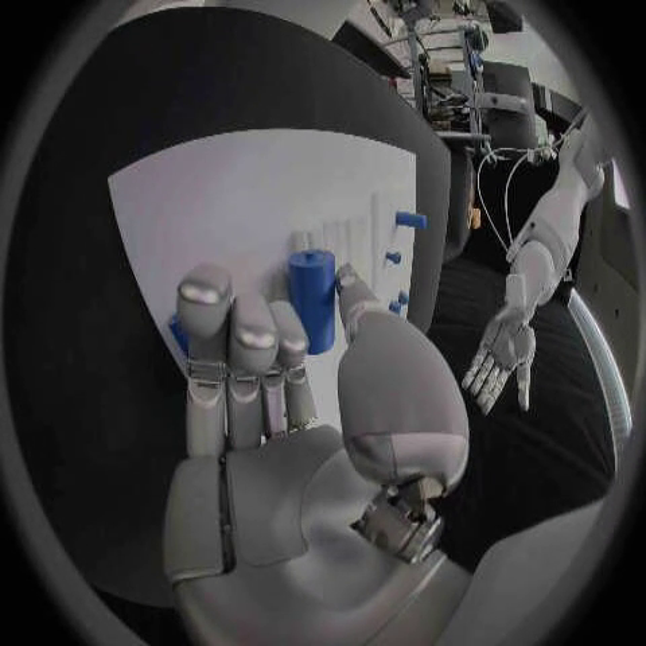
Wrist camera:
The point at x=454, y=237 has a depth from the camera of 108.9 cm.
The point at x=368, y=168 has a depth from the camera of 16.8 cm.
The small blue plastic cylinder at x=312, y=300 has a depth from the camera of 13.7 cm.
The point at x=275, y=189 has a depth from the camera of 11.4 cm.
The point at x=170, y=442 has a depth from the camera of 11.1 cm.
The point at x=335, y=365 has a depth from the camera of 23.6 cm.
